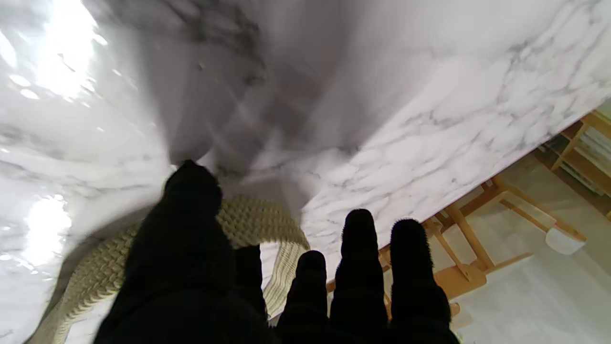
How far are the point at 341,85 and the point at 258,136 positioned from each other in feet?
0.146

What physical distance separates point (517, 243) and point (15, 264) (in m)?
0.684

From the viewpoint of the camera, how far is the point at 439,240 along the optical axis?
0.576 meters

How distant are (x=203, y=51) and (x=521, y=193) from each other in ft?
2.135

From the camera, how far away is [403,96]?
0.467ft

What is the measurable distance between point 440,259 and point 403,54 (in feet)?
1.851

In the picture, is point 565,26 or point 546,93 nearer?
point 565,26

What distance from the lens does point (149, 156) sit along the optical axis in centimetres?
10.7

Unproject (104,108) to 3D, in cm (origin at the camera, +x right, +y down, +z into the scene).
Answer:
(-6.3, -2.4, 8.4)

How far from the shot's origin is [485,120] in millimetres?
210

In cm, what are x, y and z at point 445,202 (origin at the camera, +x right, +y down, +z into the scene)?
(21.4, 2.9, 38.3)

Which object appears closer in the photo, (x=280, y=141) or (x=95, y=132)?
(x=95, y=132)

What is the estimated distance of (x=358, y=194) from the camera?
0.228 meters

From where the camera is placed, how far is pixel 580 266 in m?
0.445

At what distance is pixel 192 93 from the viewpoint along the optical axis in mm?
92

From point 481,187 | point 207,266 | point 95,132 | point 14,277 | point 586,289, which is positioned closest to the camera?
point 207,266

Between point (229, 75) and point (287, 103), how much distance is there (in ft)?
0.096

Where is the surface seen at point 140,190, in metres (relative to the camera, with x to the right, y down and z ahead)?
(-0.073, 0.004, 0.119)

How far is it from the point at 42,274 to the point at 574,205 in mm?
733

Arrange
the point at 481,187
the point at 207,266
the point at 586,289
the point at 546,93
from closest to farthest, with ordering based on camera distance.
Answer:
the point at 207,266, the point at 546,93, the point at 586,289, the point at 481,187

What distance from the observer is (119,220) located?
129 mm

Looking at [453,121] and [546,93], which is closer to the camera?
[453,121]

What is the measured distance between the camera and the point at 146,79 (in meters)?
0.082
